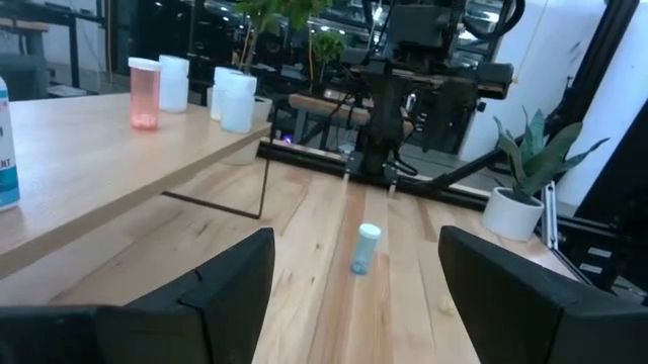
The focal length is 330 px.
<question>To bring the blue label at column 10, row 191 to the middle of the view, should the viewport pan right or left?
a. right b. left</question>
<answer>b</answer>
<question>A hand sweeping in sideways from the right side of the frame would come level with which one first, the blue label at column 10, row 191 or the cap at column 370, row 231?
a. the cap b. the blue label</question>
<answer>a</answer>
